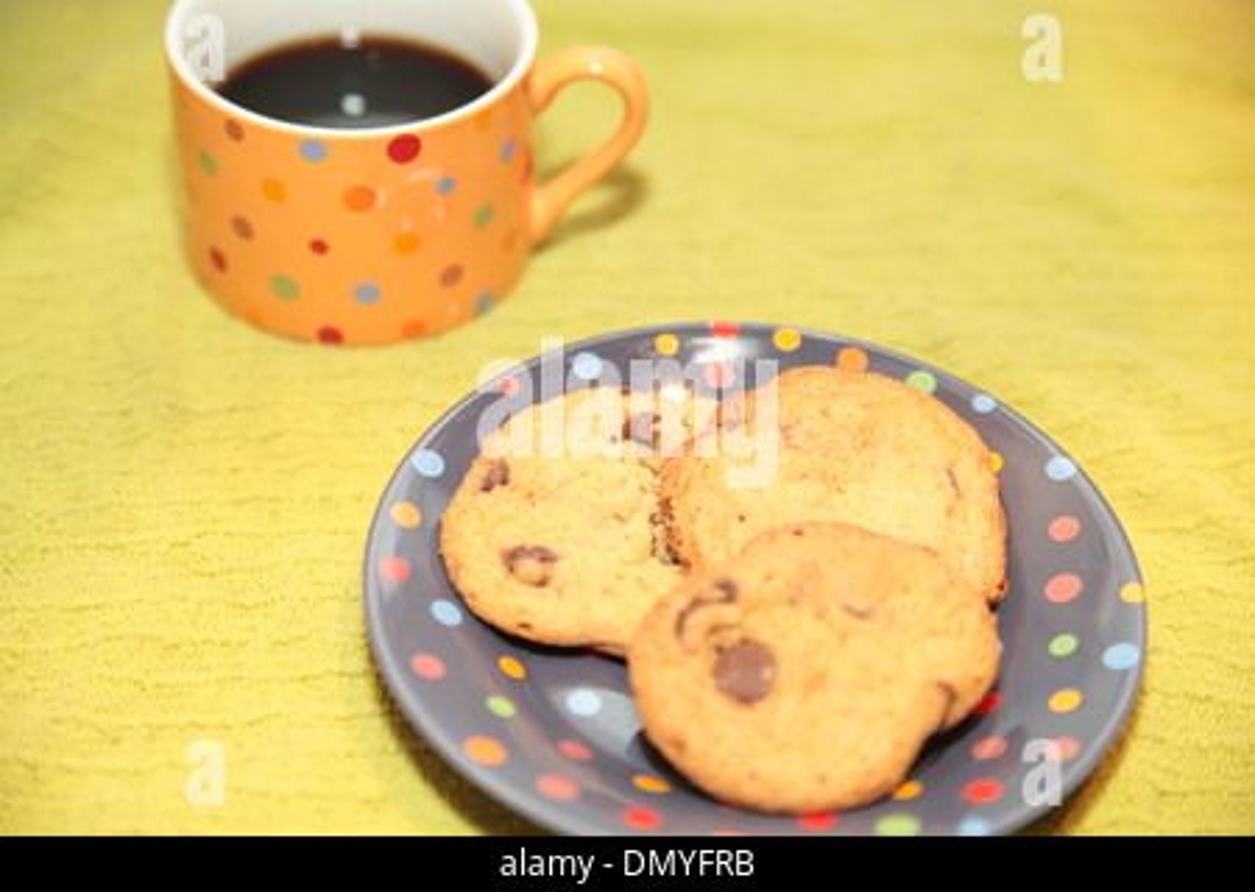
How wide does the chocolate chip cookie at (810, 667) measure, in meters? ~0.072 meters
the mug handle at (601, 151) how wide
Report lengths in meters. ~0.028 meters
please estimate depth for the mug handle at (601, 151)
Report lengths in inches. ~21.5 inches
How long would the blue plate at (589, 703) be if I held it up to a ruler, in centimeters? ~16.1 centimeters
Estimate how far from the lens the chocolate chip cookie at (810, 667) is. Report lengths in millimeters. ~407 millimeters
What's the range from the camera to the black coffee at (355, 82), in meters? ~0.530 meters
